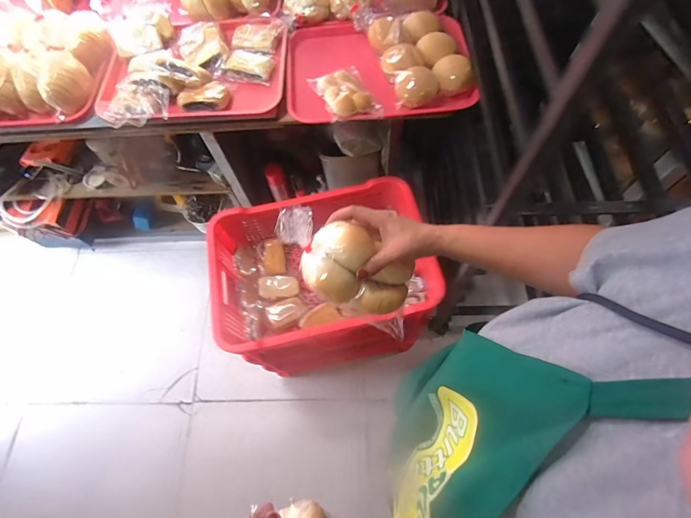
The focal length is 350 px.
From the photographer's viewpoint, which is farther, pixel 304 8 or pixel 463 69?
pixel 304 8

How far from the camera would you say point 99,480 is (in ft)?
3.637

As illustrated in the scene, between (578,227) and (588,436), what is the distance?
266mm

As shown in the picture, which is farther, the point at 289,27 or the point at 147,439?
the point at 147,439

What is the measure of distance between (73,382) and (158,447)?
1.320ft

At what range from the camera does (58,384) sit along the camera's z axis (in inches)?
49.18

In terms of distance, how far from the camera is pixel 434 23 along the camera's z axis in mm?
805

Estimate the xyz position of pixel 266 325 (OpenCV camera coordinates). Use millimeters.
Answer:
(-203, 171, 913)

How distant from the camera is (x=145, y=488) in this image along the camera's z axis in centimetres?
111.5

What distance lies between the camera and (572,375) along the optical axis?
209 mm

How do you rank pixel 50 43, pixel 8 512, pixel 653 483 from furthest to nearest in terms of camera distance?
pixel 8 512, pixel 50 43, pixel 653 483

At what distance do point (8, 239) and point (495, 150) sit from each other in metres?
1.849

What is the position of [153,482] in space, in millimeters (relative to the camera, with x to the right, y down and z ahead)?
(-608, 711, 1127)

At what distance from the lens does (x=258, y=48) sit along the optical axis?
0.810 meters

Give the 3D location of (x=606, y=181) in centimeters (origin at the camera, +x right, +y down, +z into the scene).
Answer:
(62.6, -18.7, 85.2)

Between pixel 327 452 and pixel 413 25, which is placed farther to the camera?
pixel 327 452

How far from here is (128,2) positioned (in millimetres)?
796

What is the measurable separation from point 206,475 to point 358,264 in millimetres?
1075

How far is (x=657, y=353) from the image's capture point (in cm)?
18.7

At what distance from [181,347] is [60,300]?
1.898 feet

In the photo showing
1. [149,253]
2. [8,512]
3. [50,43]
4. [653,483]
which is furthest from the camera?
[149,253]

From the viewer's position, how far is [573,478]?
0.186 meters

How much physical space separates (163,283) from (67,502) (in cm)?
75.0
